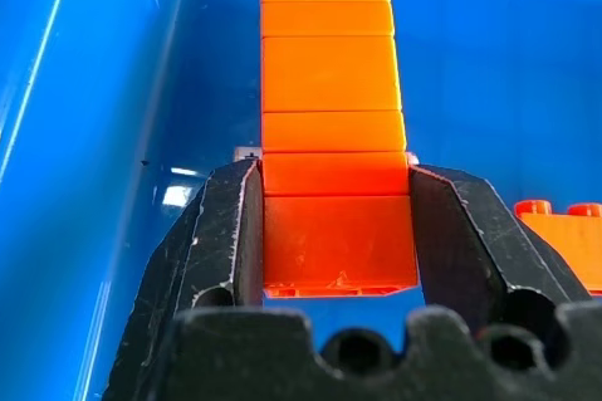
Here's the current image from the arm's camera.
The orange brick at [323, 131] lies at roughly 0.11 meters from the camera.
